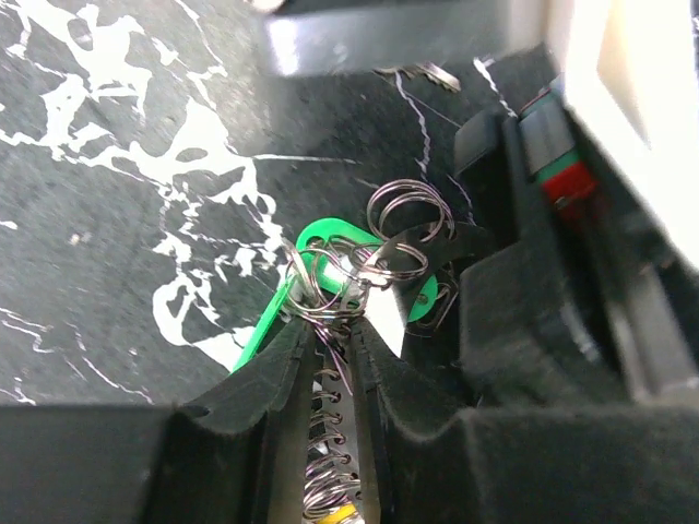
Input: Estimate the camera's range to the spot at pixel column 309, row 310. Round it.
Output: Judging by eye, the spot at pixel column 309, row 310 is 15 cm from the camera.
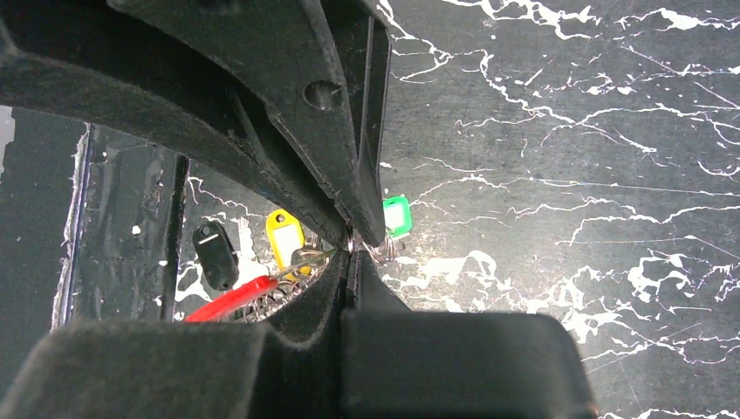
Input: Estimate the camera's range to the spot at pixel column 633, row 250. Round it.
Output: Judging by eye, the spot at pixel column 633, row 250 is 26 cm from the camera.
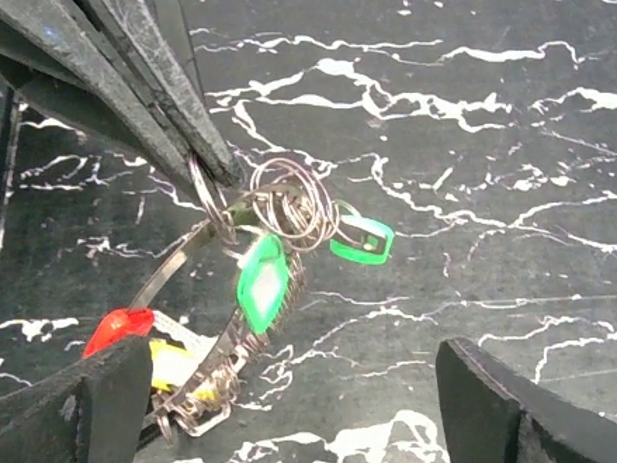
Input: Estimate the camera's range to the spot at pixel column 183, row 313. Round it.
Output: Judging by eye, the spot at pixel column 183, row 313 is 30 cm from the camera.
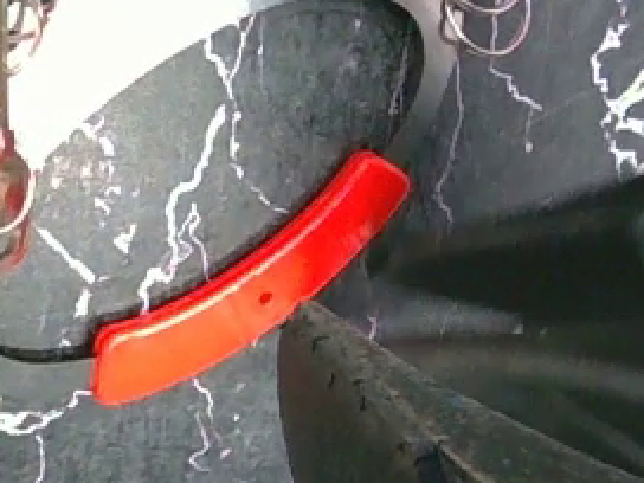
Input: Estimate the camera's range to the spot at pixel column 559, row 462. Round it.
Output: Judging by eye, the spot at pixel column 559, row 462 is 9 cm from the camera.
